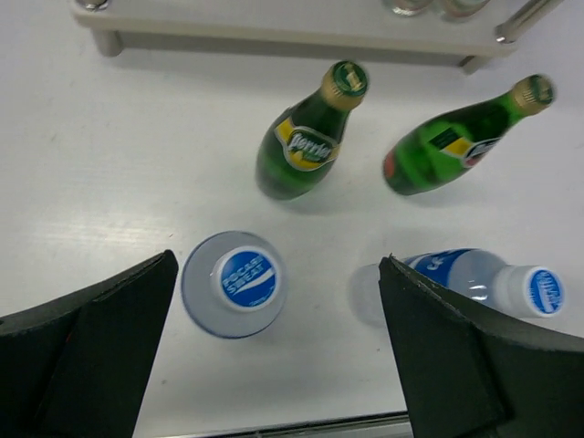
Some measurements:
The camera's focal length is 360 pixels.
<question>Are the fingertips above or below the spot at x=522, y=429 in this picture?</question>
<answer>Above.</answer>
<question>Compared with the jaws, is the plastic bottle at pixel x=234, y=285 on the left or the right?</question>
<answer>Left!</answer>
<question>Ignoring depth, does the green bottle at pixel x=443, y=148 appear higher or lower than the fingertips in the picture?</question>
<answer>Higher.</answer>
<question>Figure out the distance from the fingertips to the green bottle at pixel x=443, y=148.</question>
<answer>About 24.9 cm.</answer>
